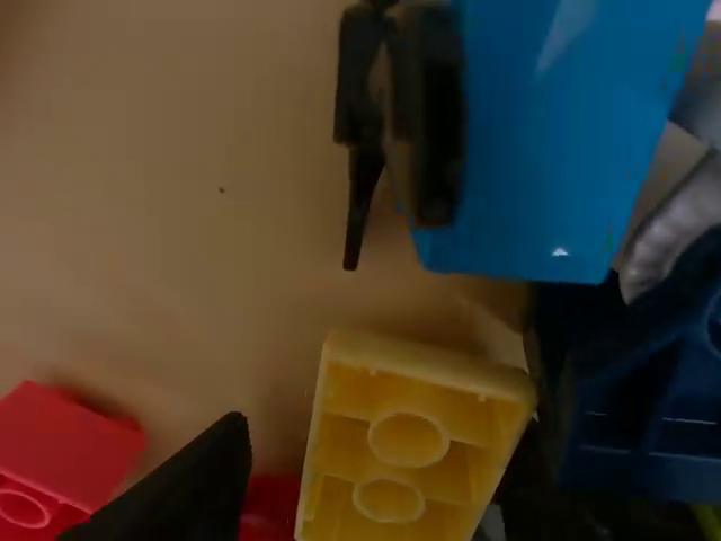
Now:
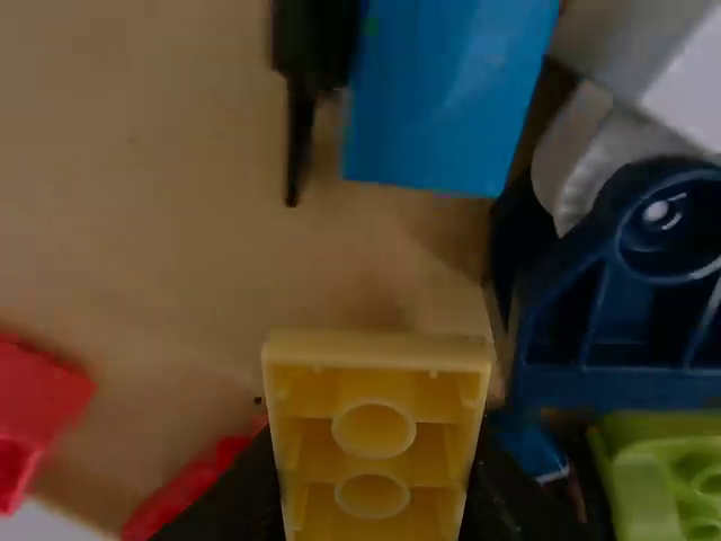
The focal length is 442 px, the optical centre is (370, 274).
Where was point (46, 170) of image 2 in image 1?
[104, 233]
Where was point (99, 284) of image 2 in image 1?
[153, 342]
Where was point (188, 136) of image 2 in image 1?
[244, 200]
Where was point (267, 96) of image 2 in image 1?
[327, 159]
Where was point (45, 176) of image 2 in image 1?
[103, 239]
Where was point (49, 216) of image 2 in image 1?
[106, 277]
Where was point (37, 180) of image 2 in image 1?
[96, 243]
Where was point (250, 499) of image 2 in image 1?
on the gripper
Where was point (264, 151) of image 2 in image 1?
[322, 214]
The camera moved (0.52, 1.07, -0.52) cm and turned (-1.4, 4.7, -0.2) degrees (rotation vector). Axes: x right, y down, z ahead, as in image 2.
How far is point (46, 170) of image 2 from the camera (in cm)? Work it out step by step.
Match in image 1: (104, 233)
Lens distortion: small
With the camera's turn undone = (104, 233) rotated by (1.4, -4.7, 0.2) degrees = (51, 218)
Shift in y = 218 - 170 = 48 px
Pixels from centre = 218 - 274 = -56 px
Depth = (focal length · move down - pixels from centre · move ahead) / shift = (442 · 1.07 - (-56) · (-0.52)) / 48 = (472.94 - 29.12) / 48 = 443.82 / 48 = 9.2 cm
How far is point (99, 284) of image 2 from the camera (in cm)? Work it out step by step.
Match in image 1: (153, 342)
Lens distortion: small
With the camera's turn undone = (153, 342) rotated by (1.4, -4.7, 0.2) degrees = (107, 333)
Shift in y = 333 - 284 = 49 px
Pixels from centre = 333 - 274 = 59 px
Depth = (focal length · move down - pixels from centre · move ahead) / shift = (442 · 1.07 - 59 · (-0.52)) / 49 = (472.94 - (-30.68)) / 49 = 503.62 / 49 = 10.3 cm
